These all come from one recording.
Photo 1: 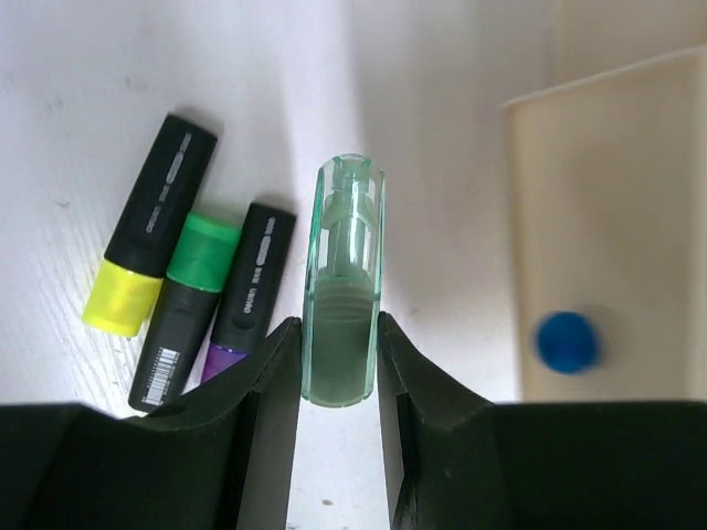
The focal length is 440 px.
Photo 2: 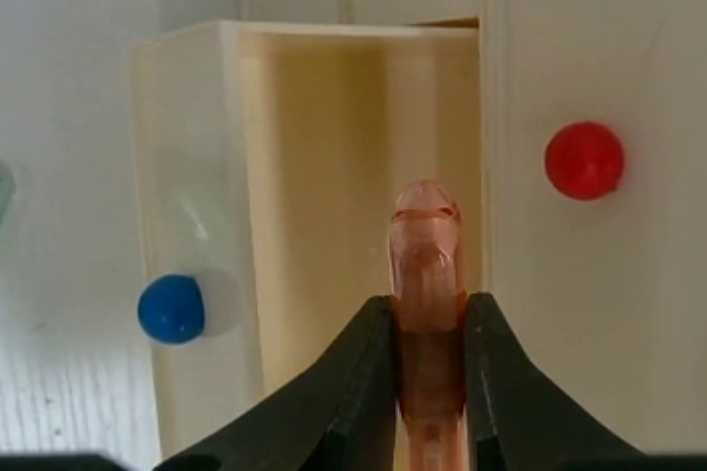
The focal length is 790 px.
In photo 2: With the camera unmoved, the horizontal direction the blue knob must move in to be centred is right.
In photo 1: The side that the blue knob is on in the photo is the right.
